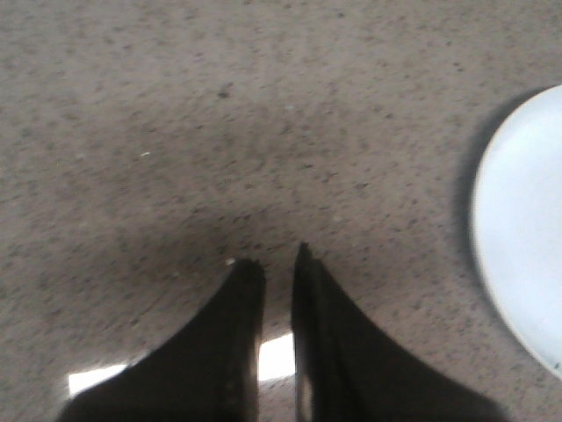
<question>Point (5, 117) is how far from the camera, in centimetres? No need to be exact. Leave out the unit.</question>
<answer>23</answer>
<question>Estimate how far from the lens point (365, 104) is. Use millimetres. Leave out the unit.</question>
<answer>256</answer>
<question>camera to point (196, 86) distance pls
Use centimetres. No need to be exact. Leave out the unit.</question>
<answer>24</answer>
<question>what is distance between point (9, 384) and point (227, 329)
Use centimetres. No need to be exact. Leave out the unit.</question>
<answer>19</answer>
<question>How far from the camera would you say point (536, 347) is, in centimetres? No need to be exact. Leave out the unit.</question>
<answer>23</answer>
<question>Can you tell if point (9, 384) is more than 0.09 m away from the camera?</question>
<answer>Yep.</answer>
